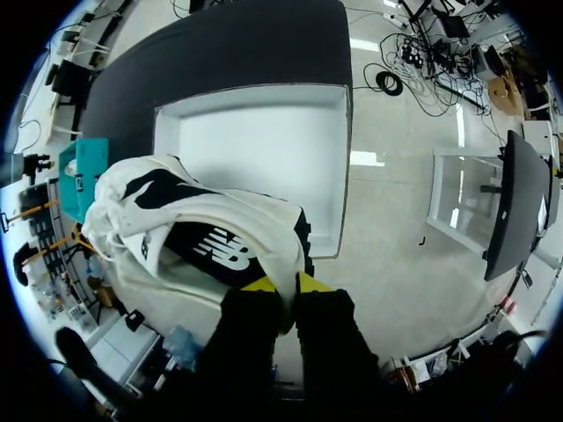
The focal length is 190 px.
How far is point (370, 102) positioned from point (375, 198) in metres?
0.652

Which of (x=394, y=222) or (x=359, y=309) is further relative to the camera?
(x=359, y=309)

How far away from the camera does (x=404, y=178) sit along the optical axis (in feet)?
3.557

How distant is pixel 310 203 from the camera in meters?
0.392

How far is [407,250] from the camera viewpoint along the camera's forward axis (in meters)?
1.200

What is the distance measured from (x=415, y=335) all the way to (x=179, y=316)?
288.6 centimetres

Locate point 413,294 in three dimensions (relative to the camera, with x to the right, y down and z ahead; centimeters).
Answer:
(119.0, 81.6, 128.9)

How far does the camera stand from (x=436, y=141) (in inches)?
38.53

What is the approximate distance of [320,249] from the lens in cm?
34.0

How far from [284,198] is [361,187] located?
35.39 inches

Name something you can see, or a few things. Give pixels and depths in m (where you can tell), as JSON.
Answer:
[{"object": "shoe", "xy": [202, 238]}, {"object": "white shoebox", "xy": [255, 141], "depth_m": 0.375}]

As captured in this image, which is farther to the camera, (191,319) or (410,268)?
(191,319)

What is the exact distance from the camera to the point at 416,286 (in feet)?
4.159

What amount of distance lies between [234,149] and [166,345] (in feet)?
7.652

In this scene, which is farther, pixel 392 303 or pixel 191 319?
pixel 191 319

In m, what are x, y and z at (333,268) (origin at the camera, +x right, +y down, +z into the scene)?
(0.355, 0.456, 1.286)

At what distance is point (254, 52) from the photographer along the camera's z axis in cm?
32.2

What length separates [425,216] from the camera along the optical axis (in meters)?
1.123
